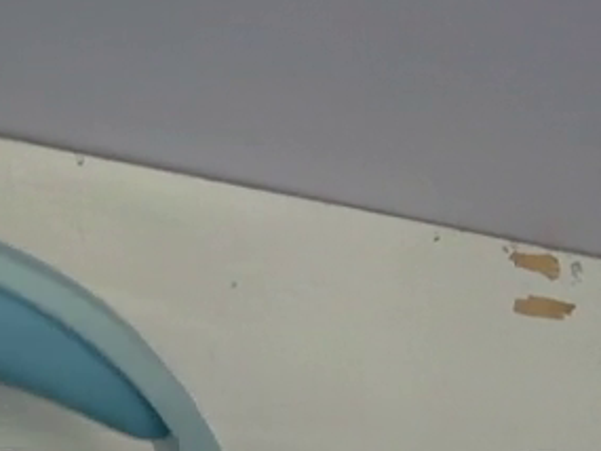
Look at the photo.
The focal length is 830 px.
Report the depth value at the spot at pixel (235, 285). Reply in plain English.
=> The camera sees the spot at pixel (235, 285) at a depth of 0.283 metres.
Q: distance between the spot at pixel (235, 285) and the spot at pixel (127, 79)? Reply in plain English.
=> The distance of the spot at pixel (235, 285) from the spot at pixel (127, 79) is about 0.087 metres.
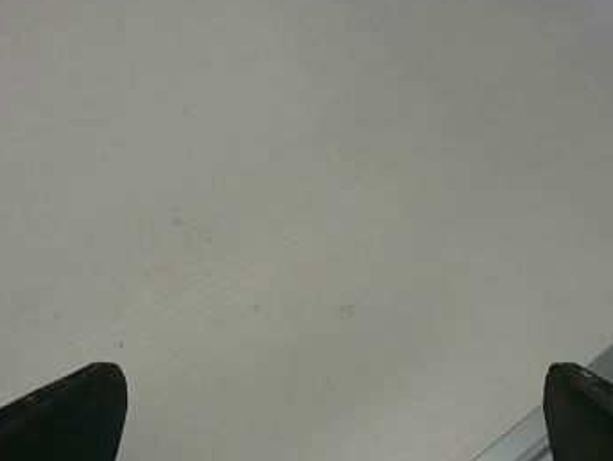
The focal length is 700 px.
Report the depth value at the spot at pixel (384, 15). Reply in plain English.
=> The camera sees the spot at pixel (384, 15) at a depth of 0.505 metres.
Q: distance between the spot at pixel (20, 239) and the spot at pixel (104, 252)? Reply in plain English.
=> The distance of the spot at pixel (20, 239) from the spot at pixel (104, 252) is about 0.042 metres.
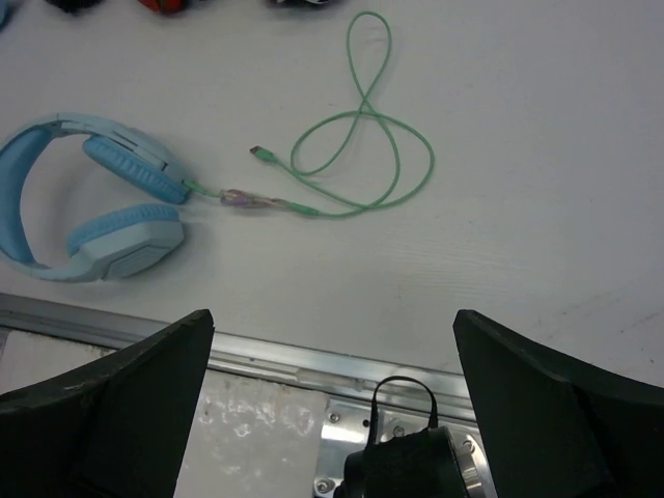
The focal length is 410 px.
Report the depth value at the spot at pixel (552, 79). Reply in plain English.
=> The camera sees the spot at pixel (552, 79) at a depth of 0.411 metres.
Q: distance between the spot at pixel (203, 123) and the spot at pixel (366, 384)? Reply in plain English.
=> The distance of the spot at pixel (203, 123) from the spot at pixel (366, 384) is about 0.361 metres.
